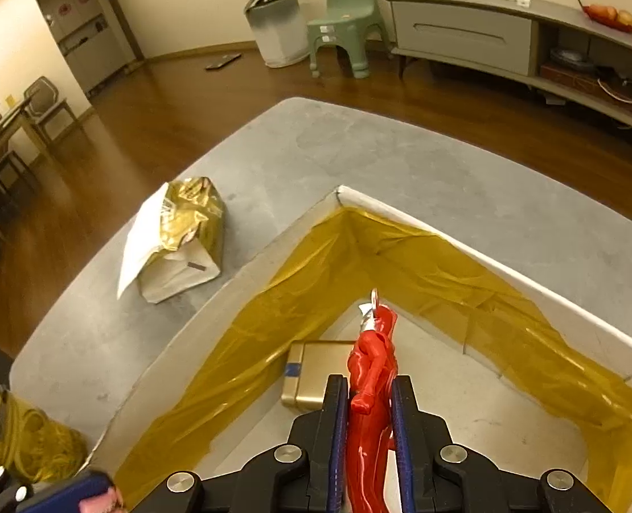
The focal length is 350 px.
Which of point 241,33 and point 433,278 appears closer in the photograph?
point 433,278

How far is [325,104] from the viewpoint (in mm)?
533

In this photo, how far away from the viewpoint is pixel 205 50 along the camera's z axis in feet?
9.847

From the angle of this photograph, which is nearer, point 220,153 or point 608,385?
point 608,385

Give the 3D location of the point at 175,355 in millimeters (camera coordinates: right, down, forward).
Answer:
(-75, 50, 170)

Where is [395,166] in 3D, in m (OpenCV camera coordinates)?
(0.089, -0.104, 0.388)

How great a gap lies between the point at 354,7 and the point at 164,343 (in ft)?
5.986

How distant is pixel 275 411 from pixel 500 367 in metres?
0.169

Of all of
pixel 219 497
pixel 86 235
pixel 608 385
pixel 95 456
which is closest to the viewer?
pixel 219 497

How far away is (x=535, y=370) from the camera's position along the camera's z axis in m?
0.167

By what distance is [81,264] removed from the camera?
138.5 cm

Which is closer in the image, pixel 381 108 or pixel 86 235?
pixel 381 108

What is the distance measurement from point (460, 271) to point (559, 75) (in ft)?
4.229

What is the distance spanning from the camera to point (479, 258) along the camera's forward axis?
0.146 metres

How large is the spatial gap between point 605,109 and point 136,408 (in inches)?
55.11

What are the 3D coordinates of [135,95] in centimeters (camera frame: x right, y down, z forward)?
(-188.2, -167.0, 297.7)

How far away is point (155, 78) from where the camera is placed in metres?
3.130

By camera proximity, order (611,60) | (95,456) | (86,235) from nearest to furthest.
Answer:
1. (95,456)
2. (611,60)
3. (86,235)

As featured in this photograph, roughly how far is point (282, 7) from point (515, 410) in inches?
86.99

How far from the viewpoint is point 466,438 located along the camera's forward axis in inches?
7.72

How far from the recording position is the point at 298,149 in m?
0.464

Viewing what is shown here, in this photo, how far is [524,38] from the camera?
35.25 inches

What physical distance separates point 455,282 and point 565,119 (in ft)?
4.588
